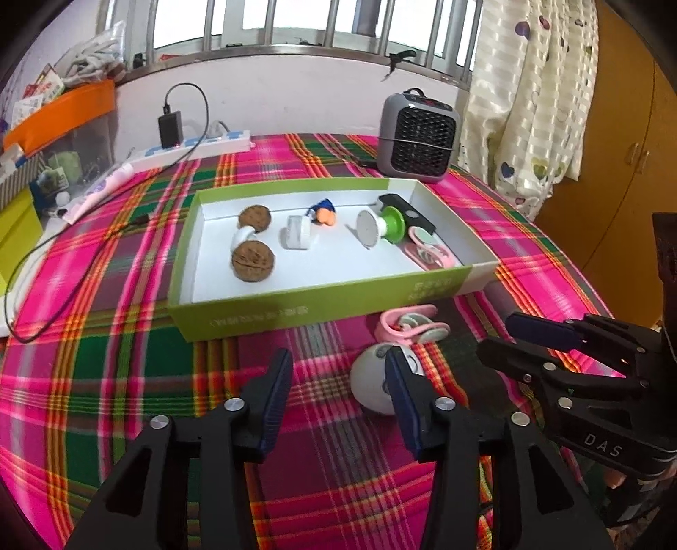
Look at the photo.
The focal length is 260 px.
Would the pink clip at pixel (417, 329) need a longer hook than the grey fan heater at pixel (419, 127) to pull it in to the camera? no
Is it true that the grey fan heater at pixel (419, 127) is closer to the camera than the pink clip at pixel (417, 329)? no
If you crop this photo from the top edge downward, is the pink clip at pixel (417, 329) the last of the two to be cut away, compared with the grey fan heater at pixel (419, 127)? yes
Because of the green box at pixel (203, 276), which side of the frame is the safe lane, right or left? right
